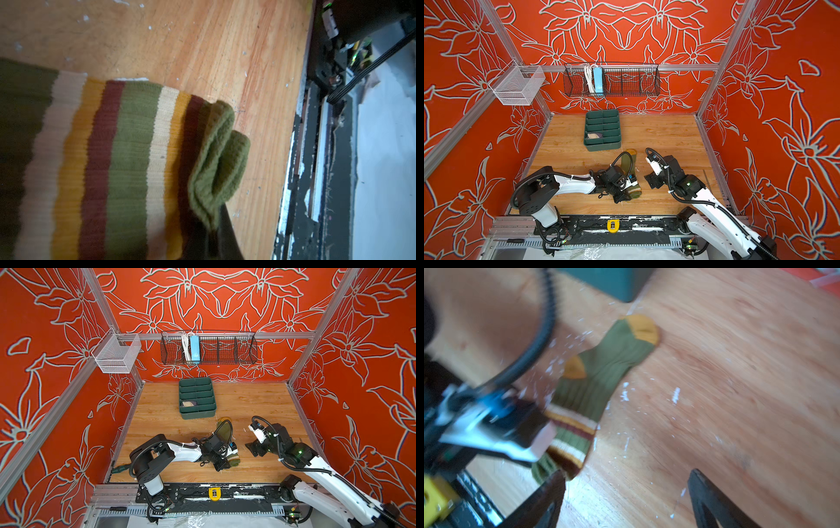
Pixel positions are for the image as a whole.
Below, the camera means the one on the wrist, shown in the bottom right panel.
EE-frame vertical error the olive sock located at <604, 364> = Up 13 millimetres
lateral correction for the olive sock located at <604, 364> = Left
fingertips to the olive sock located at <604, 364> along approach axis = 196 millimetres
